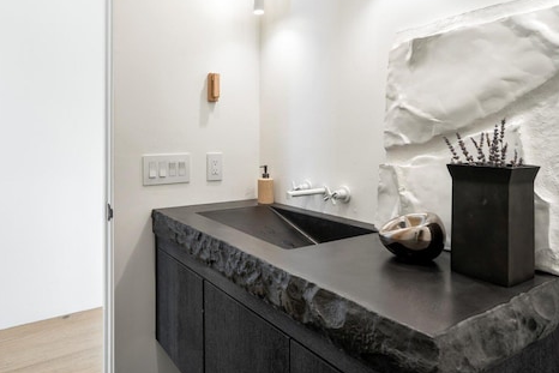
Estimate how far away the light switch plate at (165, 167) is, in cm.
160.3
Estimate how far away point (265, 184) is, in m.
1.704
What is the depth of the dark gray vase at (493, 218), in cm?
75.1
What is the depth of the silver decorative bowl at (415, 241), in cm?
85.6
